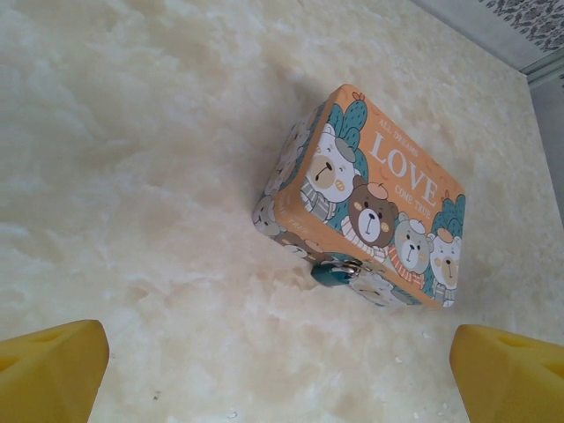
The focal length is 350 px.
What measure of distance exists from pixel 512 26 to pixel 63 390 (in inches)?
33.50

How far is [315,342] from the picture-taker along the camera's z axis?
29.6 cm

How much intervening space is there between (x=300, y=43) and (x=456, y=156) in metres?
0.28

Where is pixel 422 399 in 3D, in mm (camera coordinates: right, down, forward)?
(147, 186, 345)

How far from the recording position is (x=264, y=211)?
0.28 m

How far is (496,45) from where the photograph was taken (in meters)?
0.69

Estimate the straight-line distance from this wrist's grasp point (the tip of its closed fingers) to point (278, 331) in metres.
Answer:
0.20

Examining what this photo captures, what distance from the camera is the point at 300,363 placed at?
0.929 ft

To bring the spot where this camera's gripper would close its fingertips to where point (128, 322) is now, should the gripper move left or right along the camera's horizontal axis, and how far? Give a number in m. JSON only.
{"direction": "left", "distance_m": 0.097}

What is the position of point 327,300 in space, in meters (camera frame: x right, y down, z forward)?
(0.046, 0.078, 0.313)

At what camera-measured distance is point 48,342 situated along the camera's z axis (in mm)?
78

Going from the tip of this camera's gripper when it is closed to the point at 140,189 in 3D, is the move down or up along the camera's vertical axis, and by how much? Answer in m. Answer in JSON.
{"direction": "up", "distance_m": 0.053}

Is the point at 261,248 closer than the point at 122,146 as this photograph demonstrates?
No

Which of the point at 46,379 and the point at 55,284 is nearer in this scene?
the point at 46,379

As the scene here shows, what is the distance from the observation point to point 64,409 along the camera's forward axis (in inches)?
3.08

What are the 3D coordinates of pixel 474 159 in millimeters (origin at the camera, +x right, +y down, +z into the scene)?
(299, -82, 518)

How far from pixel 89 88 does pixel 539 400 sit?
11.34 inches

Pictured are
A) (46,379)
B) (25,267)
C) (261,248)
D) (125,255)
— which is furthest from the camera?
(261,248)

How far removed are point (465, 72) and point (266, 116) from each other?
435mm

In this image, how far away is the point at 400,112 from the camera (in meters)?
0.45

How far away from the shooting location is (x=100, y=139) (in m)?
0.24

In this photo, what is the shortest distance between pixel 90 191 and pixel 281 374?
0.20 metres

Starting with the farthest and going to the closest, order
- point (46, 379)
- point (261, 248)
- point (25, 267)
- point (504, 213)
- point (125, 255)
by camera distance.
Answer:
point (504, 213) → point (261, 248) → point (125, 255) → point (25, 267) → point (46, 379)

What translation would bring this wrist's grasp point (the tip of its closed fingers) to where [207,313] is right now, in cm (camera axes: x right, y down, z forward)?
(-5.1, 3.8, 16.0)

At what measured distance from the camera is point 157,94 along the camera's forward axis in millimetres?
273

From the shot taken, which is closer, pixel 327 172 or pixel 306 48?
pixel 327 172

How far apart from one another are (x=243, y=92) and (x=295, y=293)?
18.8cm
